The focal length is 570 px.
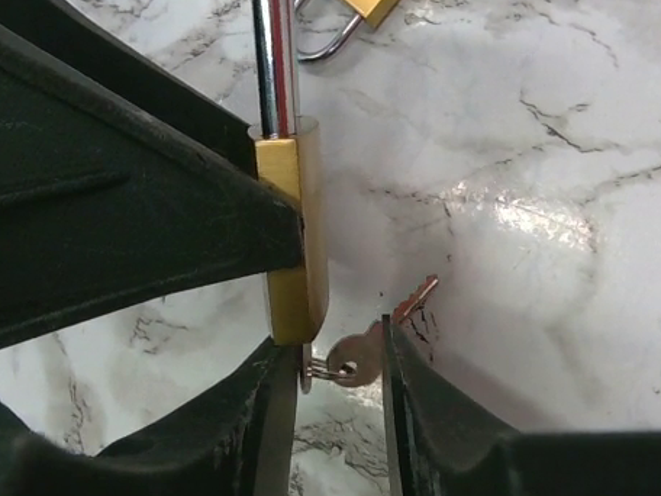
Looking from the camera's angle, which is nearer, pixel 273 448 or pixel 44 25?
pixel 273 448

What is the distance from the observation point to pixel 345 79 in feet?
0.66

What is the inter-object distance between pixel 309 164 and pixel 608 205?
0.09m

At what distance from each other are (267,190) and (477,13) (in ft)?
0.37

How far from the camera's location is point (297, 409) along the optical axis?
191 mm

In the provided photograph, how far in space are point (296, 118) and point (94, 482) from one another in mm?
87

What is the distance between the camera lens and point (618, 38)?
15.8cm

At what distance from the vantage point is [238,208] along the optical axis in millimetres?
108

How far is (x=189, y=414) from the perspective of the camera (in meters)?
0.09

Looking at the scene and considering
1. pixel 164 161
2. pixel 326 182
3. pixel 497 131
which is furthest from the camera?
pixel 326 182

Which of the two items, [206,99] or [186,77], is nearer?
[206,99]

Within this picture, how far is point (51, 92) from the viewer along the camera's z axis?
0.09 meters

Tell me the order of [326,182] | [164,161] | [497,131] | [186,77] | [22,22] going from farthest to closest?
[186,77], [326,182], [497,131], [22,22], [164,161]

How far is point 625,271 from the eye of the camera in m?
0.15

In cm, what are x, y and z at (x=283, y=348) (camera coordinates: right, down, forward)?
(-1.0, 2.3, 12.8)

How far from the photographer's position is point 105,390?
23.9cm

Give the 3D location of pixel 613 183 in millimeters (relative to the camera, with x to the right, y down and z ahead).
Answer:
(78, -18, 153)

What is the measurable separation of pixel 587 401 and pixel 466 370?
0.03 meters

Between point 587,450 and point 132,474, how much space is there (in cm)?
3.4

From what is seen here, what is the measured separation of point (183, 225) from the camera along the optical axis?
0.352 feet

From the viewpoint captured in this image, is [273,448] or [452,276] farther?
[452,276]

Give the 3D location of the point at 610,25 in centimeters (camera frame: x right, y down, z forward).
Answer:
(8.1, -6.4, 16.0)

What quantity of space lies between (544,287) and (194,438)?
4.43 inches
